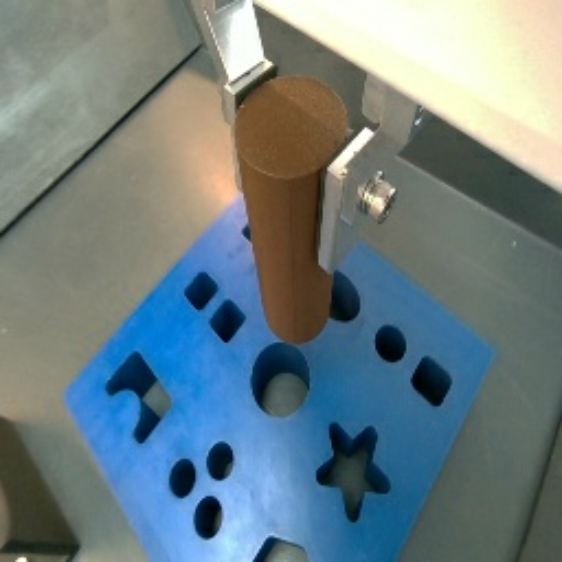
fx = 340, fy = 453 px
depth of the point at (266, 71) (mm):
127
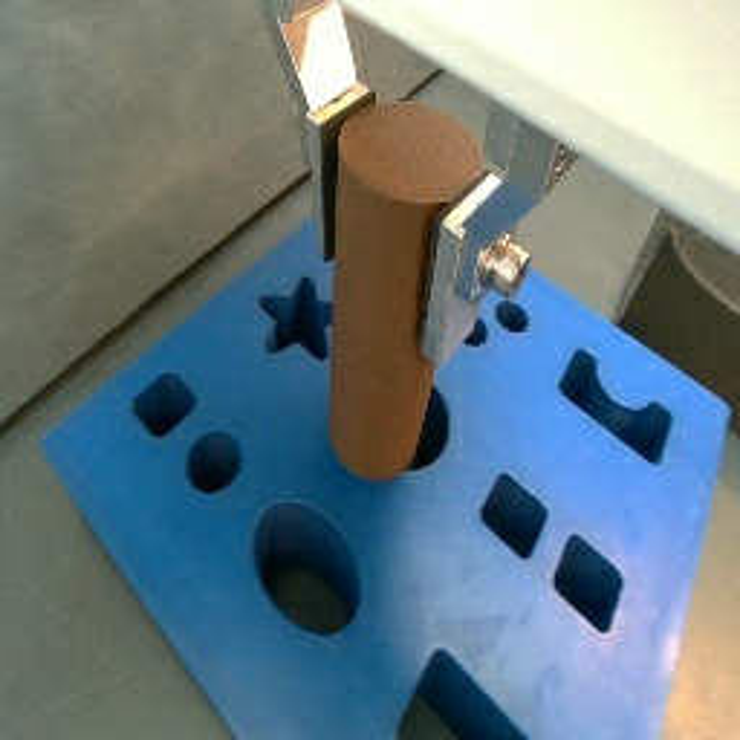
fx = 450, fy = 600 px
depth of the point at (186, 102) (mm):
304
